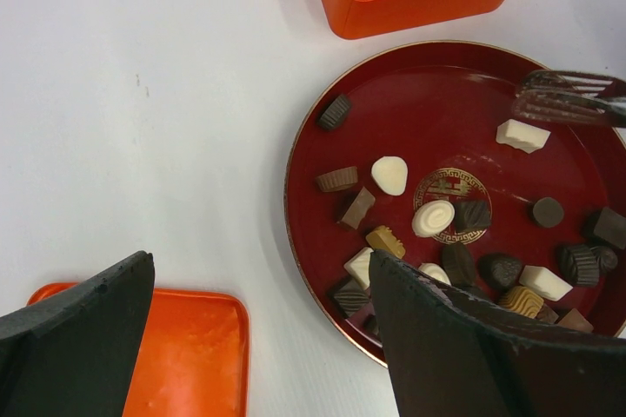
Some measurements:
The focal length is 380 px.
If y counts upward from the bottom of the image, does max(y of the orange lid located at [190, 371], y of the gold emblem) equal the y of the orange lid? Answer: no
Suppose two grippers wait at opposite side edges of the image. Which one, right or left, has the longer reach to the orange lid? Answer: right
To pass between the gold emblem and the orange lid without going around either, which side of the orange lid should the fingers skim past, right or left? Answer: right
With columns numbered from the left edge, is the column shift that would bring the gold emblem to the centre negative or positive? Answer: negative
